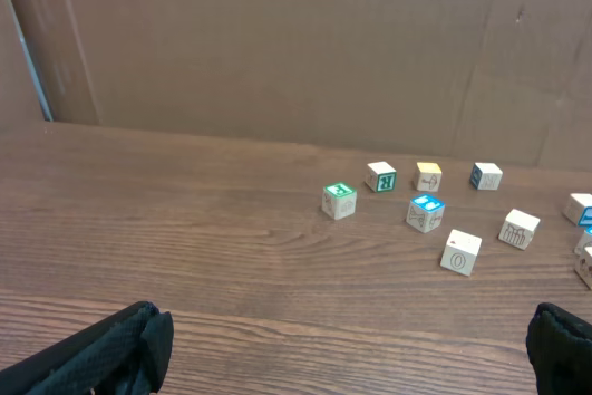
distance camera the pale cube @ 462,249
1: 49.9 cm 2: 35.3 cm 3: 70.4 cm
Answer:
2: 35.3 cm
What lateral offset separates the pale cube @ 462,249 from the gripper's fingertips?
1: 12.3 cm to the left 2: 12.3 cm to the right
Answer:
2: 12.3 cm to the right
